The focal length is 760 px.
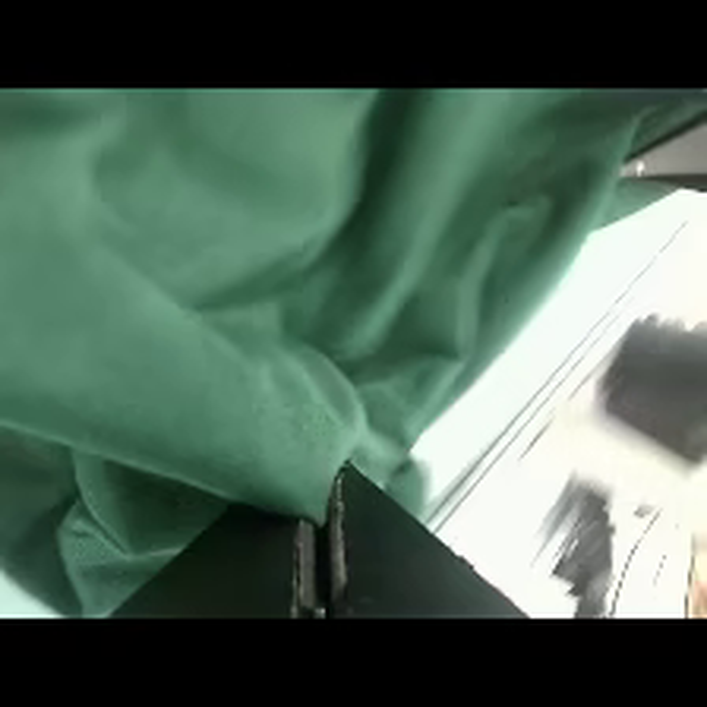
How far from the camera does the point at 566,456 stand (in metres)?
0.557

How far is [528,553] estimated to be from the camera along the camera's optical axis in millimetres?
540

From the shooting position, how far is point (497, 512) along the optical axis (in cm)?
49.5

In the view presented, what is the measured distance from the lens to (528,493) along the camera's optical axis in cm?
52.5

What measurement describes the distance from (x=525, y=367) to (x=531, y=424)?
0.152 feet

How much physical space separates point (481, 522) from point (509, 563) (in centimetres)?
6.4

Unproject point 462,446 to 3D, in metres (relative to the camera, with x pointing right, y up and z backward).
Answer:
(0.078, -0.048, -0.446)

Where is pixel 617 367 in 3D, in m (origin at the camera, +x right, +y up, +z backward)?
(0.227, -0.002, -0.599)

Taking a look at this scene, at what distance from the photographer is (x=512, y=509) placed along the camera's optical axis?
20.14 inches

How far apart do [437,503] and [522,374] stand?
0.349ft

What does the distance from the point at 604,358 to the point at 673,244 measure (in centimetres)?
14.3

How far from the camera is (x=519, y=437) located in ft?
1.638

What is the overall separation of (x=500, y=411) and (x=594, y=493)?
174mm

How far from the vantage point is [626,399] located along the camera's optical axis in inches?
23.35

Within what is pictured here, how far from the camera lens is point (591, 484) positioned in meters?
0.597

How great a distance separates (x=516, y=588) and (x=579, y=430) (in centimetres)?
12.5

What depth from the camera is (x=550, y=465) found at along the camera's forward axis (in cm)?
54.2

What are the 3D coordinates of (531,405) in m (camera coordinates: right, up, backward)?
(0.134, -0.026, -0.502)
